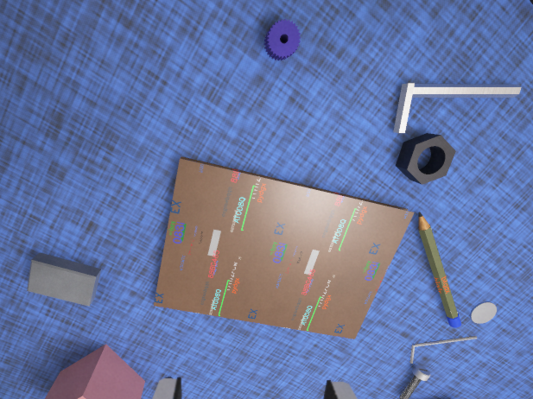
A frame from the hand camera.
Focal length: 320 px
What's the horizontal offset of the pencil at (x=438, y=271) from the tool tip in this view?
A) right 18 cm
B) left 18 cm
A

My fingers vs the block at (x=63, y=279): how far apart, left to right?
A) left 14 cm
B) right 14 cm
A

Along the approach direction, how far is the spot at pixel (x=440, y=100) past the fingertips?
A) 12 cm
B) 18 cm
B

